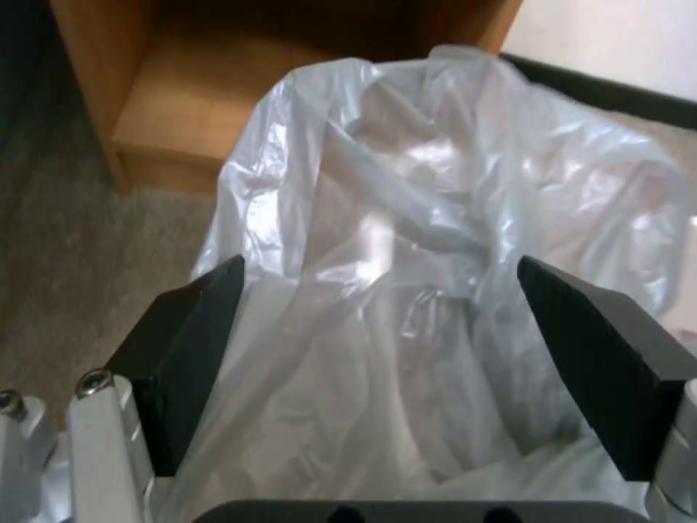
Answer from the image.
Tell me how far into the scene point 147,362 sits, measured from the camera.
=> approx. 76 mm
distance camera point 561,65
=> approx. 698 mm
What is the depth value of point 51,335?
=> approx. 357 mm
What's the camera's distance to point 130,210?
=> approx. 424 mm
